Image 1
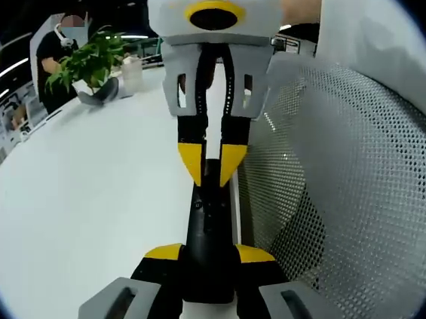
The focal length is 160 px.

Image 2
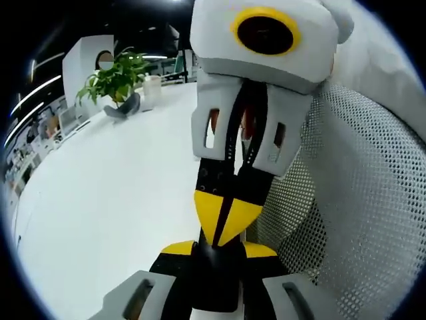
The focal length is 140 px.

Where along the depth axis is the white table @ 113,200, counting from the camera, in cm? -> 16.3
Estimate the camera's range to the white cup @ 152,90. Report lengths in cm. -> 45.1
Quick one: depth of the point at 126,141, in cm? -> 29.4
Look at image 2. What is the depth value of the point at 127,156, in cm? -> 24.5
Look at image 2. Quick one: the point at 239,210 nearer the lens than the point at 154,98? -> yes
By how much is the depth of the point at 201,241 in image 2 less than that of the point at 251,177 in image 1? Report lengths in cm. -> 10.0
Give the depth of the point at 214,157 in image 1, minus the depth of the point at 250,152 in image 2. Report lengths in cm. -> 12.7
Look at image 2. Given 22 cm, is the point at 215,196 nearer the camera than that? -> yes
